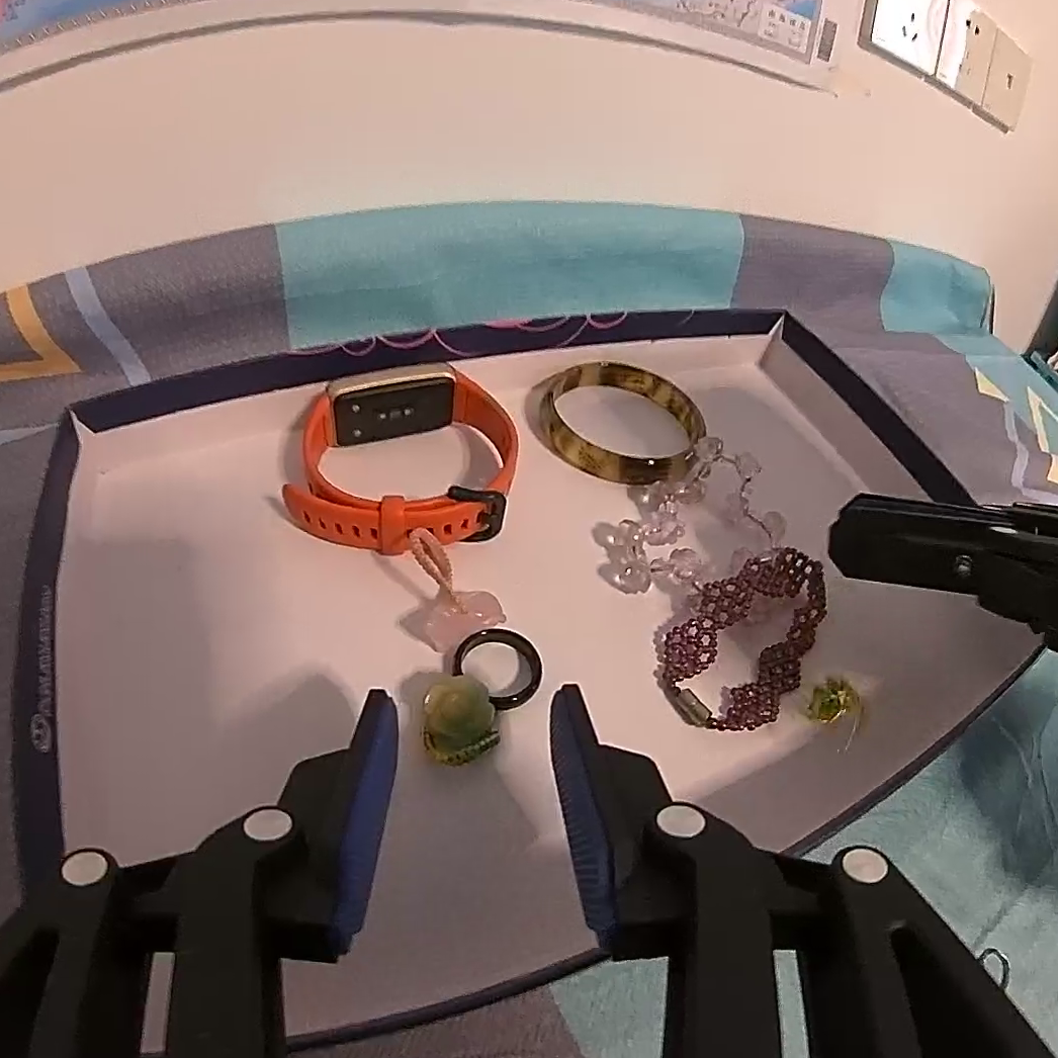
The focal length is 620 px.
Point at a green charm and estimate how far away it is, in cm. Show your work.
Position in the image: (456, 721)
Edges: (460, 674), (460, 765)
Size in pixels = 765 - 674 = 91 px
True size ≈ 2.1 cm
Depth = focal length * true size / size in pixels = 620 * 2.1 / 91 = 14.3 cm
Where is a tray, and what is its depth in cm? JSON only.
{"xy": [62, 544], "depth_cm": 14.8}
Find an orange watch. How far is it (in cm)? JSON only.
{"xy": [406, 463], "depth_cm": 20.0}
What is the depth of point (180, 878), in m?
0.070
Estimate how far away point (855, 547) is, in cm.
14.4
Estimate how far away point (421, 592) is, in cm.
16.9
